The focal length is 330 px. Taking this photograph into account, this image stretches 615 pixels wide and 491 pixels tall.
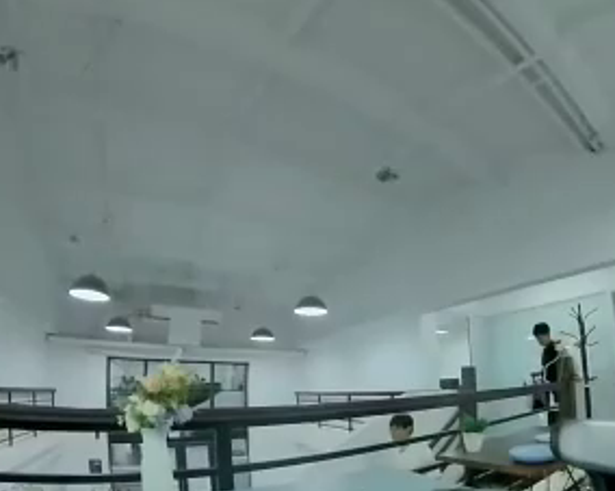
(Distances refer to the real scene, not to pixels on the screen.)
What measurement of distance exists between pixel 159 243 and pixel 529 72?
547.4 cm

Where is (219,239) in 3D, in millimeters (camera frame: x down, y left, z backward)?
(-120, 1371, -5584)

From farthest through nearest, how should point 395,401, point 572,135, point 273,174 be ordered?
point 273,174 > point 572,135 > point 395,401

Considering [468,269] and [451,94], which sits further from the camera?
[468,269]

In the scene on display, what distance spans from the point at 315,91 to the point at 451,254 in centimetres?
251.8

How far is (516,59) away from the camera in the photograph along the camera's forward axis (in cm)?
217.2

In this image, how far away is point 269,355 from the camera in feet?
23.616

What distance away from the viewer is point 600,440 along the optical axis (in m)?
0.091

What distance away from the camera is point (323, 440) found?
590.0cm

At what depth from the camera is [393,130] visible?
3.433 metres

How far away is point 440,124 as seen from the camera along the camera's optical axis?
321.4cm

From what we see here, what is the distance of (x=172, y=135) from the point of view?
3.788m

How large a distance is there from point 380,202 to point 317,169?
995mm

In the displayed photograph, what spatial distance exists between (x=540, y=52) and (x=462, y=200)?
91.19 inches

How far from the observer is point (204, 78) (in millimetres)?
3155

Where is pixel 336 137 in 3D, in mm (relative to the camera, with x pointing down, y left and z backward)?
(-1152, -264, -3648)

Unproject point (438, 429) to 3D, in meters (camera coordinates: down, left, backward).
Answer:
(2.101, -1.379, -3.152)

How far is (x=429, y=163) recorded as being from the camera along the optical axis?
3.745 m

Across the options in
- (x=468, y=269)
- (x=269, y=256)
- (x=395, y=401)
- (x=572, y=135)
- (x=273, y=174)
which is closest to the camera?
(x=395, y=401)

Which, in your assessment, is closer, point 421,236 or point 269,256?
point 421,236

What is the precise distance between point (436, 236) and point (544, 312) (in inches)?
83.10

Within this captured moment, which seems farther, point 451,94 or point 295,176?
point 295,176

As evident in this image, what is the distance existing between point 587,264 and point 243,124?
375.8 centimetres
